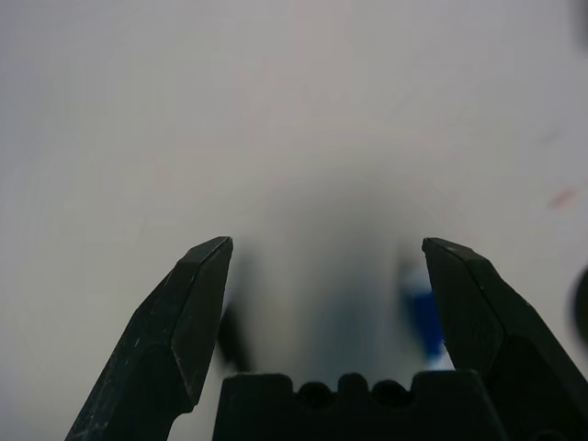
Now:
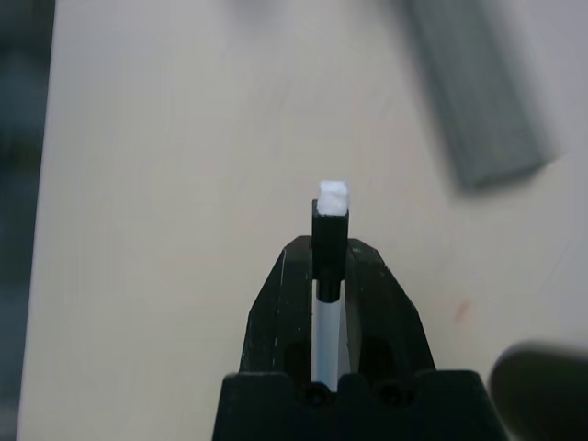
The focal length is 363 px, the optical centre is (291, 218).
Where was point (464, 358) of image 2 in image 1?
[561, 267]
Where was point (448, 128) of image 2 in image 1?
out of view
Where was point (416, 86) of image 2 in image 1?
out of view
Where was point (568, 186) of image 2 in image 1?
out of view
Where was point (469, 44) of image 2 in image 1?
out of view
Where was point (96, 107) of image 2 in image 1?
out of view
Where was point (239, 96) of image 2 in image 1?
out of view
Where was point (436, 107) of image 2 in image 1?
out of view
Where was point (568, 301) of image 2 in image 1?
out of view
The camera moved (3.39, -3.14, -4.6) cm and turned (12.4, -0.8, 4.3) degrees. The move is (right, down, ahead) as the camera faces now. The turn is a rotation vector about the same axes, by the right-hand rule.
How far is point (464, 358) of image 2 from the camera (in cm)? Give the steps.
In image 1: (561, 267)
Lens distortion: small
Without the rotation = (561, 267) rotated by (-12.4, 0.8, -4.3) degrees = (589, 329)
Shift in x = 589 - 464 = 125 px
Pixels from centre = 589 - 291 = 298 px
Depth = (focal length * move right - pixels from centre * move ahead) / shift = (363 * 3.39 - 298 * (-4.6)) / 125 = (1230.57 - (-1370.8)) / 125 = 2601.37 / 125 = 20.8 cm
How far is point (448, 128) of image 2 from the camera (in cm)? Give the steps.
In image 1: out of view, so can't triangulate
Estimated depth ≈ 22.1 cm
